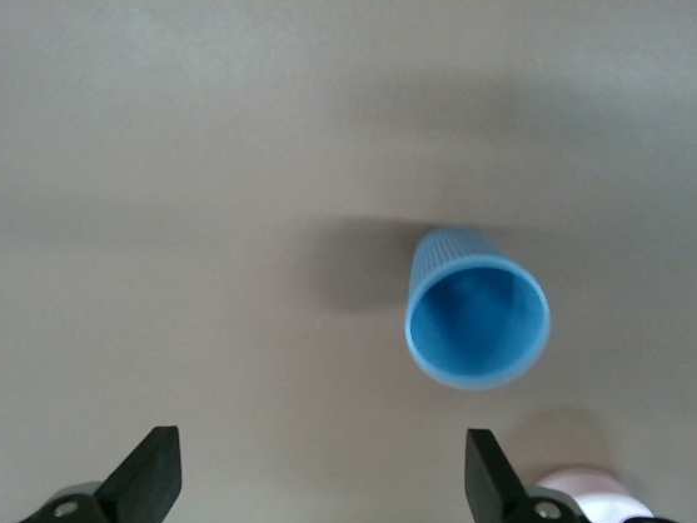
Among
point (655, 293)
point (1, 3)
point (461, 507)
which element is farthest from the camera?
point (461, 507)

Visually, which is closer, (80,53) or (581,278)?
(80,53)

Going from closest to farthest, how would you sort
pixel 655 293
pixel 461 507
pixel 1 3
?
pixel 1 3
pixel 655 293
pixel 461 507

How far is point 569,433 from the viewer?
432 millimetres

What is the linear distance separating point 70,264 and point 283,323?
0.569ft

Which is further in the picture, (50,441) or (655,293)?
(50,441)

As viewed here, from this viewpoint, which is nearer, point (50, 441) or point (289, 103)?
point (289, 103)

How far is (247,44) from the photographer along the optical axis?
32.6 centimetres

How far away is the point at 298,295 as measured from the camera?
38.9 cm

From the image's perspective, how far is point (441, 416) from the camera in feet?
1.405

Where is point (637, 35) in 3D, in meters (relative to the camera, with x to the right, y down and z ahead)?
(0.191, -0.149, 0.320)

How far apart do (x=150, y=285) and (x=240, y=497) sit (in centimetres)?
23.0

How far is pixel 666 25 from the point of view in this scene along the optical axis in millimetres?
318

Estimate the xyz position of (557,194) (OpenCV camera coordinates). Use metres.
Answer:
(0.154, -0.049, 0.357)

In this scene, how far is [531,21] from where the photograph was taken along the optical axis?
1.044 ft

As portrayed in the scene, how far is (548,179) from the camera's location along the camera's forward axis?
35.4 centimetres

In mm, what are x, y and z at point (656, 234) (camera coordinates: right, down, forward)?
(235, -21, 367)

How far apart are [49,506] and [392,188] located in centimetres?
29.1

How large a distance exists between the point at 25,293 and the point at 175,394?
14.6 cm

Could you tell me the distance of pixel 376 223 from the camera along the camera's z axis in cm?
36.7

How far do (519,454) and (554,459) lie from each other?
0.112 ft

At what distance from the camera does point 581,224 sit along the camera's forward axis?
1.197 ft

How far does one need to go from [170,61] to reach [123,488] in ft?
0.962
